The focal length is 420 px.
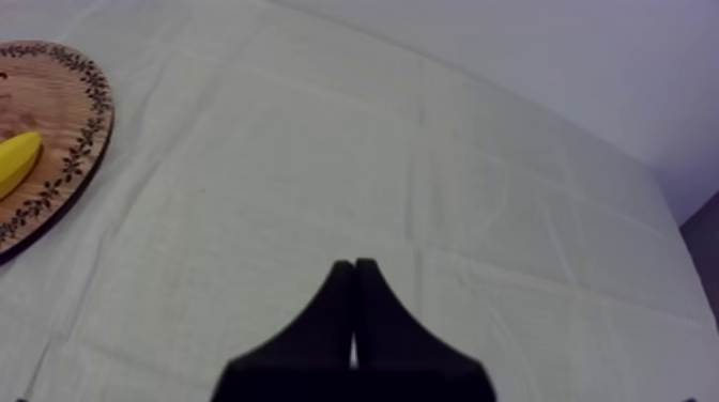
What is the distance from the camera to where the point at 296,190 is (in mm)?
359

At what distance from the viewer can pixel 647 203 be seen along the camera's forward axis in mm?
567

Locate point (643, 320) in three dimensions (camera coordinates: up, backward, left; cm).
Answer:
(-13.0, -37.4, -29.9)

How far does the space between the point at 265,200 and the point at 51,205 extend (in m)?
0.194

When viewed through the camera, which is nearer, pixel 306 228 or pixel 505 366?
pixel 505 366

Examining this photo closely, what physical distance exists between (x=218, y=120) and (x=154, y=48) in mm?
175

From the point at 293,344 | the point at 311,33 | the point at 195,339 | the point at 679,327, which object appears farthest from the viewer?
the point at 311,33

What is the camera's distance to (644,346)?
1.127 feet

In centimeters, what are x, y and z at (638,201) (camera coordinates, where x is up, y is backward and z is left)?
(0.2, -55.4, -41.6)

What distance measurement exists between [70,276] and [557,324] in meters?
0.406

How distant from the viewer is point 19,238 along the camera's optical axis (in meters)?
0.248

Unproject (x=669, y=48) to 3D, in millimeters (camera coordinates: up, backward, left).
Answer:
(253, -520, -488)

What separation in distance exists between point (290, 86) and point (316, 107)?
0.045 metres

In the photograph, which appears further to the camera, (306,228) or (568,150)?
(568,150)

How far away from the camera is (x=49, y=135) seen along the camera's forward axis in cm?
32.4

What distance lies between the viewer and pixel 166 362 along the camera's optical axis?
23.0cm

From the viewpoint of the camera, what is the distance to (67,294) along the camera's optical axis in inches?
9.42

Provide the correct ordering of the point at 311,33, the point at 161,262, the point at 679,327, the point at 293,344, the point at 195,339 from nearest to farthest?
the point at 293,344 < the point at 195,339 < the point at 161,262 < the point at 679,327 < the point at 311,33

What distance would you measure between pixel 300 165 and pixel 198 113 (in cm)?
12.6

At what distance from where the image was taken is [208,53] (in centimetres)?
46.3

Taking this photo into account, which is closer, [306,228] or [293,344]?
[293,344]

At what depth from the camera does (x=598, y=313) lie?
0.359 meters

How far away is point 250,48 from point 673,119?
2.332 feet
